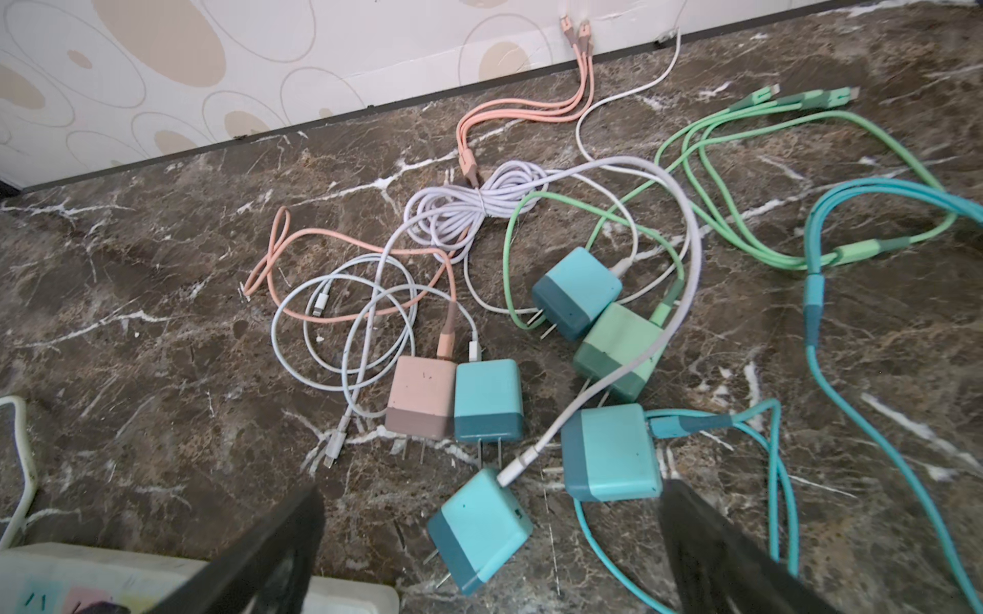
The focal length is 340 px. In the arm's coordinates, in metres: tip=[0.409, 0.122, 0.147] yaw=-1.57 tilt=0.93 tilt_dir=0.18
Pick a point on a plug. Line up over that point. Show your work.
Plug: at (479, 527)
Spot straight below the gripper: (537, 486)
Error right in the picture ≈ -0.029 m
Error up in the picture ≈ -0.018 m
Picture right, in the arm's axes = (cos(yaw), sin(yaw)) = (cos(-1.57), sin(-1.57)) = (0.001, -1.000)
Picture up, in the arm's axes = (-sin(yaw), cos(yaw)) = (1.000, 0.001)
Move = error right × picture right + error up × picture up = -0.029 × (0.001, -1.000) + (-0.018) × (1.000, 0.001) = (-0.018, 0.029) m
Target = tip + move = (0.409, 0.122) + (-0.018, 0.029) = (0.391, 0.151) m
Length of the move = √((-0.018)² + 0.029²) = 0.034 m
Already lined up (within 0.02 m)? 0.034 ≥ 0.02, so no
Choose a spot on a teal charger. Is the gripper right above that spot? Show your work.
Teal charger: at (578, 288)
Spot straight below the gripper: (537, 486)
Error right in the picture ≈ 0.037 m
Error up in the picture ≈ 0.107 m
Picture right, in the arm's axes = (cos(yaw), sin(yaw)) = (cos(-1.57), sin(-1.57)) = (0.001, -1.000)
Picture up, in the arm's axes = (-sin(yaw), cos(yaw)) = (1.000, 0.001)
Move = error right × picture right + error up × picture up = 0.037 × (0.001, -1.000) + 0.107 × (1.000, 0.001) = (0.107, -0.037) m
Target = tip + move = (0.409, 0.122) + (0.107, -0.037) = (0.516, 0.085) m
Length of the move = √(0.107² + (-0.037)²) = 0.113 m
Lined up (within 0.02 m)? 0.113 ≥ 0.02, so no
